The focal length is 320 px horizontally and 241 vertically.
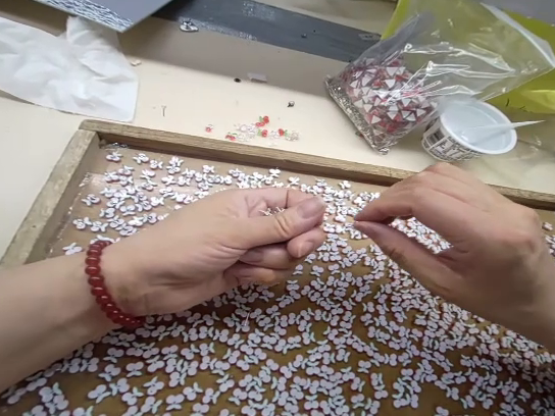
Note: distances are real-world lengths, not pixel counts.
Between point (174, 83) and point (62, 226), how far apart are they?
0.187m

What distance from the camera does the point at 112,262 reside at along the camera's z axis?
15.6 centimetres

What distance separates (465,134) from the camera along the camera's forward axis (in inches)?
12.91

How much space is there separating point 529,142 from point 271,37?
357 mm

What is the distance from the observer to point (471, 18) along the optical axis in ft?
0.787

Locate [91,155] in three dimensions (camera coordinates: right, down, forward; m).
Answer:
(-0.139, -0.053, 0.248)

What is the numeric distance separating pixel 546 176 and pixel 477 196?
1.025ft

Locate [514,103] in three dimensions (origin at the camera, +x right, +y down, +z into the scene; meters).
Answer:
(0.278, -0.162, 0.347)

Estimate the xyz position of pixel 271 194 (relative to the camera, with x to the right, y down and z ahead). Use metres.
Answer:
(-0.003, -0.012, 0.202)

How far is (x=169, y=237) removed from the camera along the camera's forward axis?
159 mm

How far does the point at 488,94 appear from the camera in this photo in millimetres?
241

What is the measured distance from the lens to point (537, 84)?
287 millimetres

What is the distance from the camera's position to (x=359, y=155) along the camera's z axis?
1.014ft

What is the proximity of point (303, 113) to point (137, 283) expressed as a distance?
250 mm

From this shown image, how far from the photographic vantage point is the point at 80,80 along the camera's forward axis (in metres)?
0.270

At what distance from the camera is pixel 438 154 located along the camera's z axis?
0.327 meters

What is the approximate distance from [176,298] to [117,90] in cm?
23.6

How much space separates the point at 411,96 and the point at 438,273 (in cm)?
20.2
